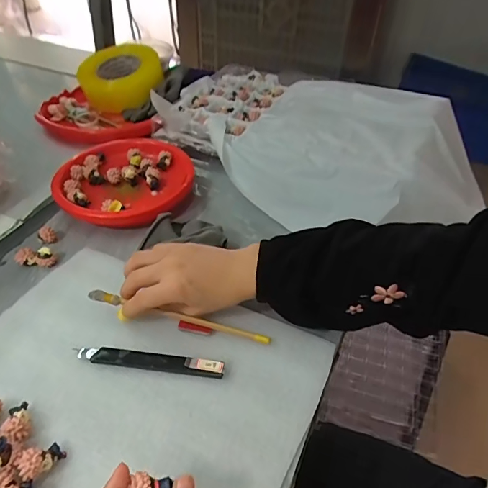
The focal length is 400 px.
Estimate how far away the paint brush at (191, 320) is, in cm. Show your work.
Edges: (88, 292), (269, 343)
Real size parallel to the image plane ≈ 18.5 cm
Size in pixels = √((269 − 88)² + (343 − 292)²) = 188 px
Distance from the camera = focal length × real size / size in pixels = 400 × 18.5 / 188 = 39.4 cm
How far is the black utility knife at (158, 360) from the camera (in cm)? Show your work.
Edges: (76, 352), (224, 370)
Real size parallel to the image plane ≈ 13.6 cm
Size in pixels = √((224 − 76)² + (370 − 352)²) = 149 px
Distance from the camera = focal length × real size / size in pixels = 400 × 13.6 / 149 = 36.5 cm
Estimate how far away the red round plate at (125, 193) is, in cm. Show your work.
Edges: (50, 188), (195, 177)
Real size parallel to the image plane ≈ 20.0 cm
Size in pixels = √((195 − 50)² + (188 − 177)²) = 145 px
Distance from the camera = focal length × real size / size in pixels = 400 × 20.0 / 145 = 55.2 cm
